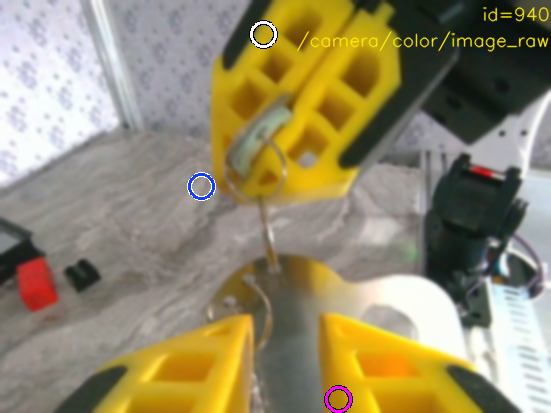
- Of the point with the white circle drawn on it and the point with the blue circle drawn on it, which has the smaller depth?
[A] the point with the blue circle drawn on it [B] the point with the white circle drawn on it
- [B] the point with the white circle drawn on it
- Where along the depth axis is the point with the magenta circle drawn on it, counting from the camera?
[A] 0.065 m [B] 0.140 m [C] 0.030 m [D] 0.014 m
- [A] 0.065 m
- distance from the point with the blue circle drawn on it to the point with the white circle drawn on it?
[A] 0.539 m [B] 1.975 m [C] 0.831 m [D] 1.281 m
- [A] 0.539 m
